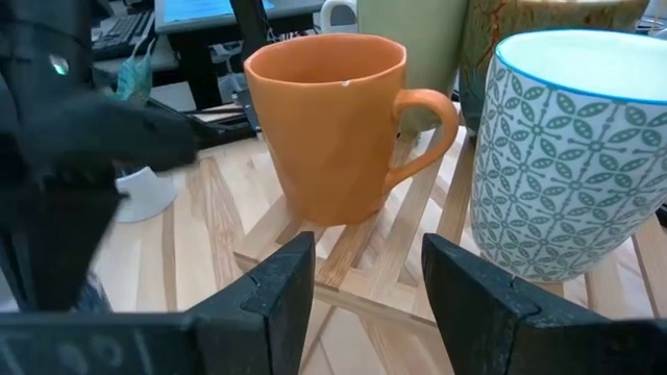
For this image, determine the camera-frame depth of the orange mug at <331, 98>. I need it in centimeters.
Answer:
16.0cm
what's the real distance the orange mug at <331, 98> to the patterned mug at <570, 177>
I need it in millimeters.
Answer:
106mm
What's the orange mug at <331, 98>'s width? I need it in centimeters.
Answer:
9.9cm
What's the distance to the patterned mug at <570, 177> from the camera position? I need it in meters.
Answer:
0.132m
